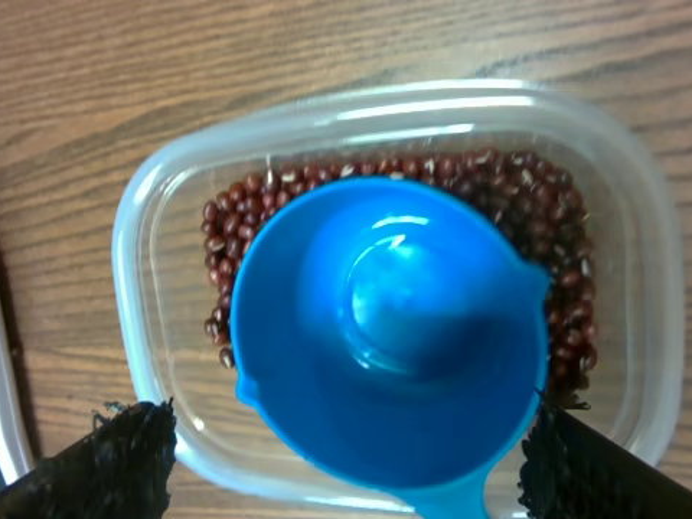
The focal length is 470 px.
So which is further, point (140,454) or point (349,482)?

point (349,482)

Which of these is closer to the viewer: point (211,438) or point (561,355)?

point (561,355)

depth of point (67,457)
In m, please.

0.068 meters

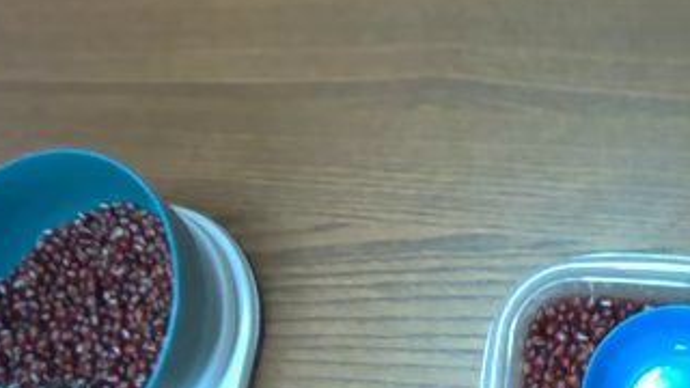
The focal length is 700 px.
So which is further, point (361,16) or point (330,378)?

point (361,16)

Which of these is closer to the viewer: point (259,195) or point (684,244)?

point (684,244)

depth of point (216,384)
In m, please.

0.400 meters

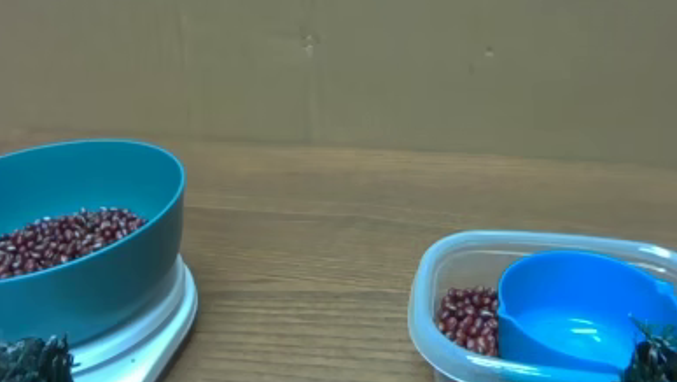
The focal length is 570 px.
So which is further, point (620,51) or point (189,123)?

point (189,123)

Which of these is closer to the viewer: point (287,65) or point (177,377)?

point (177,377)

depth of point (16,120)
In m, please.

0.731 meters

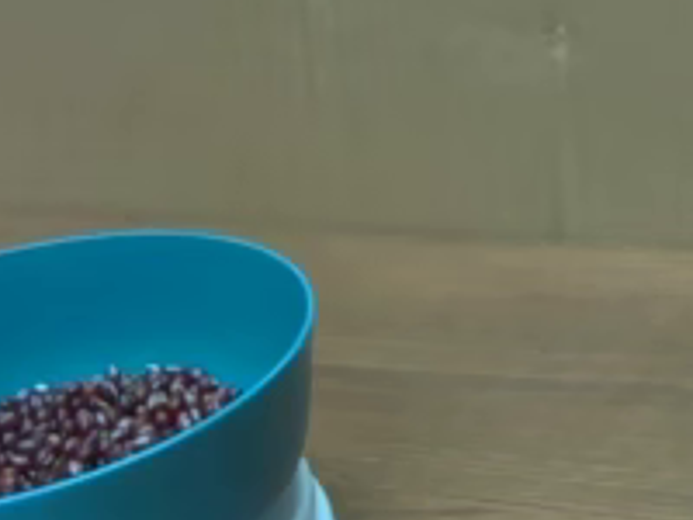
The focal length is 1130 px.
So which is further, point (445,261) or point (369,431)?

point (445,261)

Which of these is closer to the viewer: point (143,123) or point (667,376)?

point (667,376)

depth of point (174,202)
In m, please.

0.750 meters

